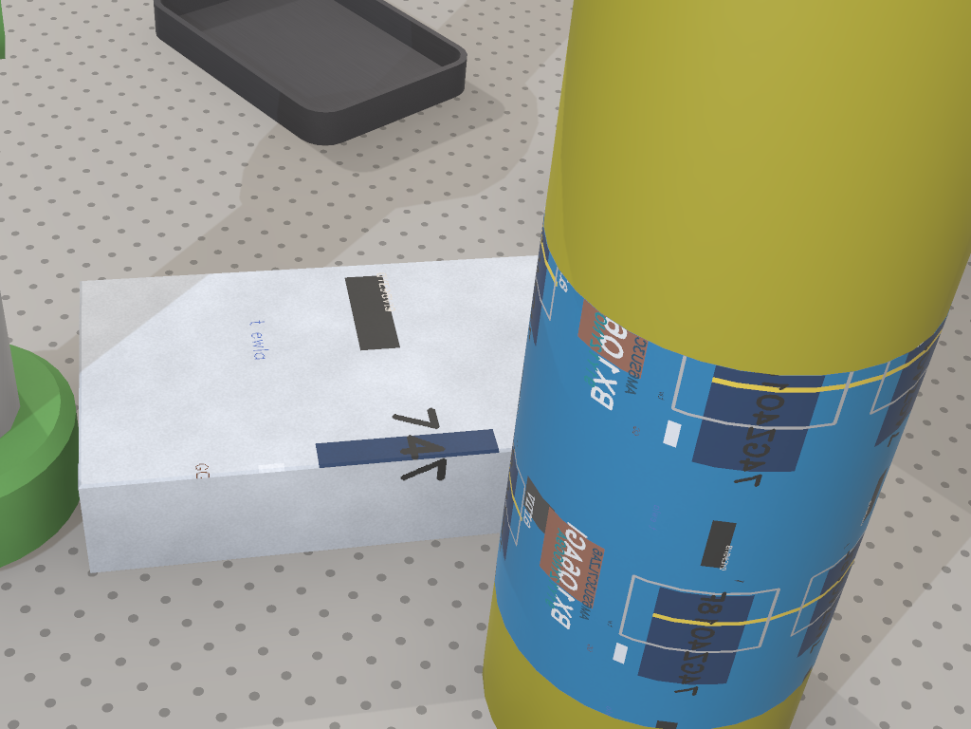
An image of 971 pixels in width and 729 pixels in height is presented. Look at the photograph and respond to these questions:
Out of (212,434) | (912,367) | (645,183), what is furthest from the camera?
(212,434)

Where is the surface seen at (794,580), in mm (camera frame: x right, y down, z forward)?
(69, 48, 316)

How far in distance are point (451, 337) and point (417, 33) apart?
0.251 metres

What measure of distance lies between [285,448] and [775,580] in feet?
0.520

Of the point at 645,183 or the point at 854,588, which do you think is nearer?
the point at 645,183

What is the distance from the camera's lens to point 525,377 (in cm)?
32.5

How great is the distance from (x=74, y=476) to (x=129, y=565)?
0.106 feet

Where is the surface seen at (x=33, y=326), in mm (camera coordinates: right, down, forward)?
(-159, -14, 499)

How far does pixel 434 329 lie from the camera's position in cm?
45.9

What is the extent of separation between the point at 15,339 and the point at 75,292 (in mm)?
31

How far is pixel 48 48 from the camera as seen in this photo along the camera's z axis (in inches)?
25.39

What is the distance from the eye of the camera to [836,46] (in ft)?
0.743

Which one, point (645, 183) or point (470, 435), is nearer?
point (645, 183)

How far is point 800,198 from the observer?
0.245 meters

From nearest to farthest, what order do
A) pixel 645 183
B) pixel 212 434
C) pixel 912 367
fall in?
pixel 645 183 → pixel 912 367 → pixel 212 434

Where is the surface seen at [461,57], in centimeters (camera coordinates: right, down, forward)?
(-1.1, -13.8, 63.9)

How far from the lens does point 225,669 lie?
396 millimetres

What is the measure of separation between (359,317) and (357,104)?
170 millimetres

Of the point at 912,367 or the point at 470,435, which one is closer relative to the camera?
the point at 912,367

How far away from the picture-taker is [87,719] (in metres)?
0.380

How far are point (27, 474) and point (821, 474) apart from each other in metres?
0.227

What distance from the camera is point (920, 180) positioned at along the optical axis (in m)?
0.246

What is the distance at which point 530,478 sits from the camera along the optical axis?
32.8 cm
